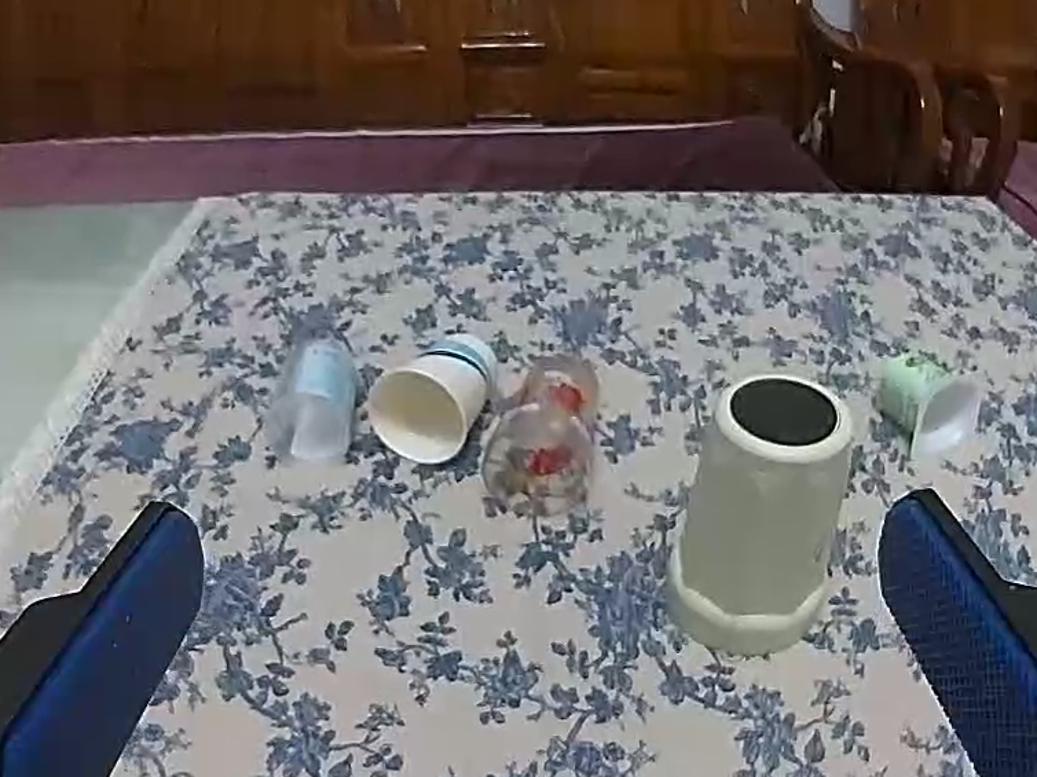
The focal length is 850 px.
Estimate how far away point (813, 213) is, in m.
0.942
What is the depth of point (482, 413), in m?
0.605
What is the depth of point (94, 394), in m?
0.606
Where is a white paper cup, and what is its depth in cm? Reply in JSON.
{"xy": [425, 402], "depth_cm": 54.6}
